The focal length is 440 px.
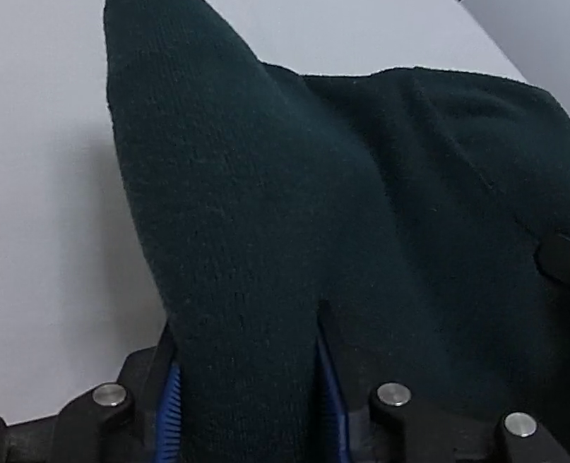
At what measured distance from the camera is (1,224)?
0.682 feet

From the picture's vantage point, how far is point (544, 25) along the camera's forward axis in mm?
1110

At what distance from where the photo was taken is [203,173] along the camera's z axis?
0.119 meters

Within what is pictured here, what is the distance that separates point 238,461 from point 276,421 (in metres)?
0.014

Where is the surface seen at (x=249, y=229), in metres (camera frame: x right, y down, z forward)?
(-0.009, 0.000, 0.115)

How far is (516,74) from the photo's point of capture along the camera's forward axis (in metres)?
0.563

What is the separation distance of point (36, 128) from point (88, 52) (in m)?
0.087

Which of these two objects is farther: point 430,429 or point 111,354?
point 111,354

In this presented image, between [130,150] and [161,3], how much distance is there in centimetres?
6.8

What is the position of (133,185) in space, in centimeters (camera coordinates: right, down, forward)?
(-4.5, -1.3, 12.2)

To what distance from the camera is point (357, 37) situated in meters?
0.436

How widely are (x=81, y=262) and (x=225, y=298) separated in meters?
0.151

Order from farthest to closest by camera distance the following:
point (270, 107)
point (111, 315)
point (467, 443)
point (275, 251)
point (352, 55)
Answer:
point (352, 55), point (111, 315), point (270, 107), point (275, 251), point (467, 443)

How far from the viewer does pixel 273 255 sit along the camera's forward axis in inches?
4.52

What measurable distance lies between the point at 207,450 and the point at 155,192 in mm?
70

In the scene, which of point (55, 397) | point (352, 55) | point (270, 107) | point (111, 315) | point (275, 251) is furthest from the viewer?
point (352, 55)

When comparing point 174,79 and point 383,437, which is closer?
point 383,437

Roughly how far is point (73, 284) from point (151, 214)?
0.421 feet

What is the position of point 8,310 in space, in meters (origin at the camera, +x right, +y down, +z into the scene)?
(-0.142, 0.044, 0.190)

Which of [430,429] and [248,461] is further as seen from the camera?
[248,461]

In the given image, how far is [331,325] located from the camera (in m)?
0.112

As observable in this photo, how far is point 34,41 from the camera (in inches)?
10.90

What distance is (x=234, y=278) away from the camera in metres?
0.107
